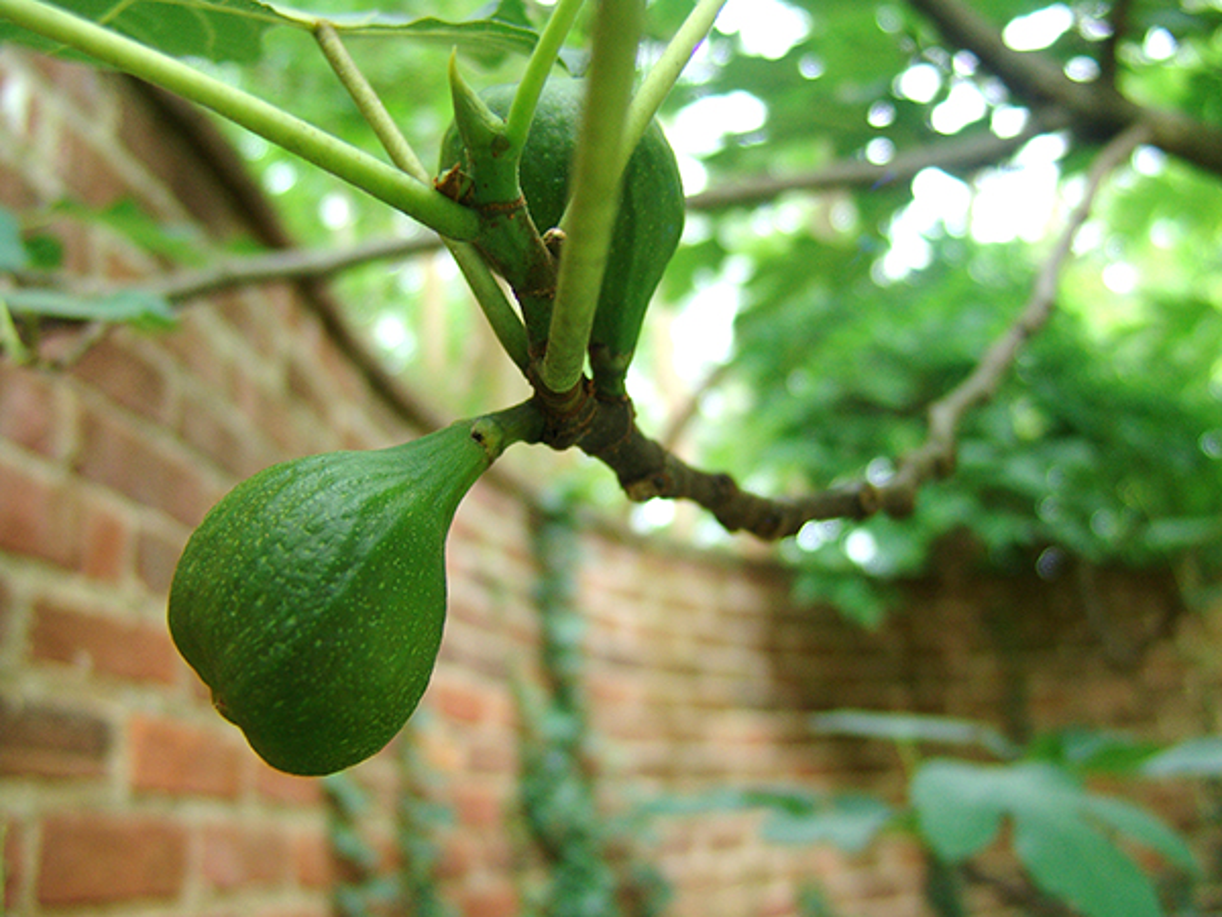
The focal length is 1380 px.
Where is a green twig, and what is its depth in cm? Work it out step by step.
Location: (420, 172)
Opposite edges: (318, 25), (526, 367)
Apparent size = sqrt((526 - 318)**2 + (367 - 25)**2) = 400 px
Real size ~ 7.4 cm
Distance from the camera = focal length * real size / apparent size = 1380 * 7.4 / 400 = 25.5 cm
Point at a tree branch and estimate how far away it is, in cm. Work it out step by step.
Location: (850, 498)
Opposite edges: (630, 498), (1147, 139)
Apparent size = sqrt((1147 - 630)**2 + (498 - 139)**2) = 629 px
Real size ~ 14.0 cm
Distance from the camera = focal length * real size / apparent size = 1380 * 14.0 / 629 = 30.7 cm
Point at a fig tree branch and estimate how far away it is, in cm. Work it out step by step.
Location: (416, 247)
Opposite edges: (25, 280), (1060, 125)
Apparent size = sqrt((1060 - 25)**2 + (280 - 125)**2) = 1047 px
Real size ~ 43.9 cm
Distance from the camera = focal length * real size / apparent size = 1380 * 43.9 / 1047 = 57.9 cm
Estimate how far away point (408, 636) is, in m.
0.252
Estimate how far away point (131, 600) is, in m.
0.530
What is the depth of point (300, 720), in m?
0.249
